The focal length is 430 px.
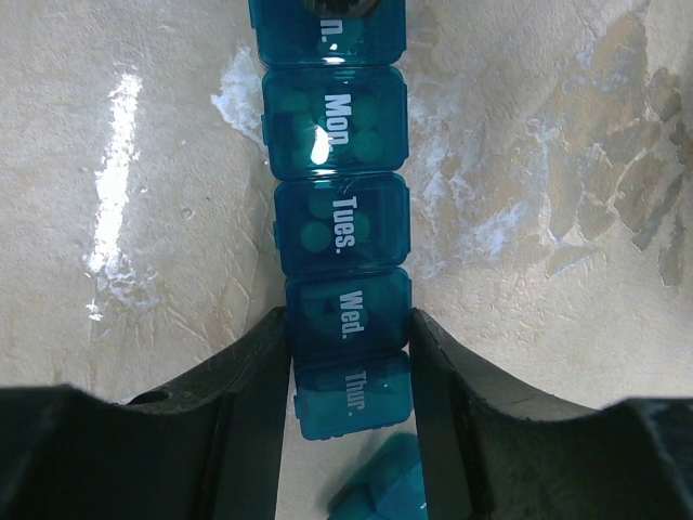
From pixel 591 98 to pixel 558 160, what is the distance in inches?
0.98

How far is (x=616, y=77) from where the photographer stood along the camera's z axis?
6.06 inches

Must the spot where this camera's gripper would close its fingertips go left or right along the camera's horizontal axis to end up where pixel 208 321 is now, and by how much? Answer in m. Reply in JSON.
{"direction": "left", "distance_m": 0.049}

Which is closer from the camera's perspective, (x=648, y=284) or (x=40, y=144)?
(x=40, y=144)

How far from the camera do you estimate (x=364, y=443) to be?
17.6 cm

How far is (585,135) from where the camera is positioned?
0.519 ft

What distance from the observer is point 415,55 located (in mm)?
137

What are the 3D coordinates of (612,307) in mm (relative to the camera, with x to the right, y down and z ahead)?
(112, 18, 184)

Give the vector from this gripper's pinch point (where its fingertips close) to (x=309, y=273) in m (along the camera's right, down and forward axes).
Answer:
(-0.012, -0.016, -0.024)

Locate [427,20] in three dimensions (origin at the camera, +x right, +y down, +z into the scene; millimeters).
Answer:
(23, -78, 134)

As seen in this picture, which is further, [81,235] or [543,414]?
[81,235]

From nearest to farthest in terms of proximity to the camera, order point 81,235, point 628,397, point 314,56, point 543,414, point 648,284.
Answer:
point 543,414
point 314,56
point 81,235
point 648,284
point 628,397

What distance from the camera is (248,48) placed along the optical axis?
126mm

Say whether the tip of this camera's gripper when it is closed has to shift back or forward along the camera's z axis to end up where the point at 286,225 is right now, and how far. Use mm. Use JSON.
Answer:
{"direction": "back", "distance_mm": 30}

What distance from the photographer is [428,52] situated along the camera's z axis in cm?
13.7

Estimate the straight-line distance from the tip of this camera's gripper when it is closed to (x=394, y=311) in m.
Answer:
0.020

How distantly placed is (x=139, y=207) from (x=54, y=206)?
2.4cm

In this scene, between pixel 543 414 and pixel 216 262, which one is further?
pixel 216 262

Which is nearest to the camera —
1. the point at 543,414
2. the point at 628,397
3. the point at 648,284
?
the point at 543,414

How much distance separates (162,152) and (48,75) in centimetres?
3.5

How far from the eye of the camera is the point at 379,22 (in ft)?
0.367

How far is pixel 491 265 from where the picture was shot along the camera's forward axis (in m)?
0.165

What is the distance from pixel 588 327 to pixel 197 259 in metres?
0.163

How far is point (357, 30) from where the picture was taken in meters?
0.110

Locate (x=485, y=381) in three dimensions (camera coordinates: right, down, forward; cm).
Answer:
(2.6, 2.3, 8.5)

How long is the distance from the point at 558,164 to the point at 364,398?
4.38 inches

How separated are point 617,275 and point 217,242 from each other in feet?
0.534
